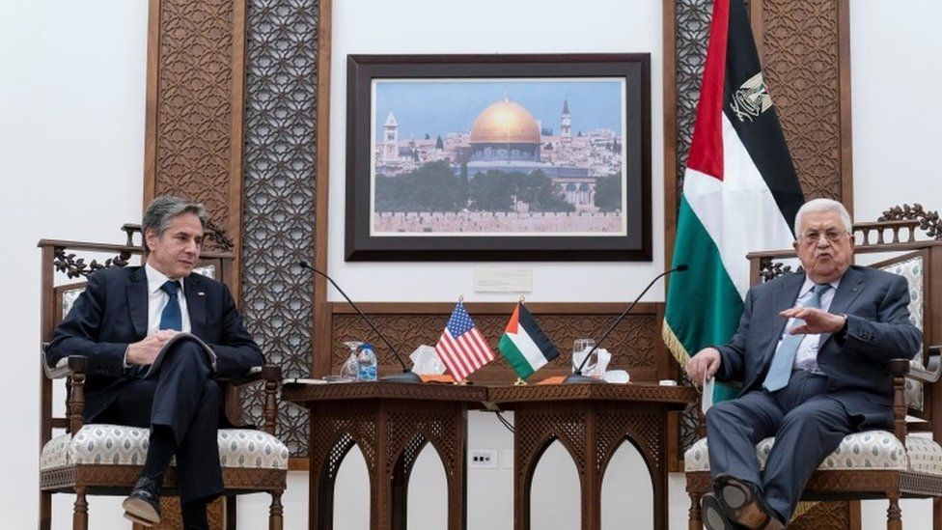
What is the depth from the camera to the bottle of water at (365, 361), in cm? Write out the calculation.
Opposite edges: (367, 342), (366, 381)
Physical span across the line of sight ≈ 13.0 cm
Span in the image = sqrt((367 - 366)^2 + (381 - 342)^2) = 39 px
Focal length ≈ 1380 px
Depth = focal length * physical span / span in the image = 1380 * 13.0 / 39 = 460.0 cm
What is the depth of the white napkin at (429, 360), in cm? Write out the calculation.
Opposite edges: (411, 369), (446, 369)
Physical span across the line of sight ≈ 12.2 cm
Span in the image = 446 - 411 = 35 px
Depth = focal length * physical span / span in the image = 1380 * 12.2 / 35 = 481.0 cm
